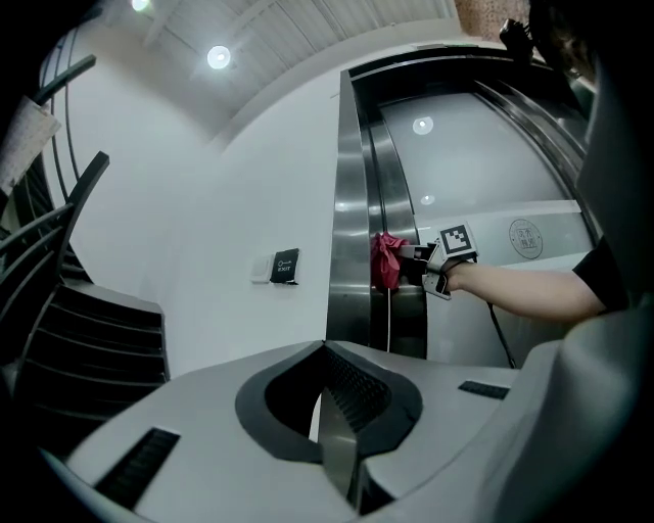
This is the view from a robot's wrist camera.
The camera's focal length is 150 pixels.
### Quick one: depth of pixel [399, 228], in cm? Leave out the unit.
46.2

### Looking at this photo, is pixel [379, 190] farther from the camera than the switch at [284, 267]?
Yes.

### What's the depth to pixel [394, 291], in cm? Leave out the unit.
40.9

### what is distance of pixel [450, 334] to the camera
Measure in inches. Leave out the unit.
12.0

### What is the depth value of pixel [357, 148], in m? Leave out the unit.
0.364

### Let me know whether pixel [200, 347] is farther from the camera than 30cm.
Yes.

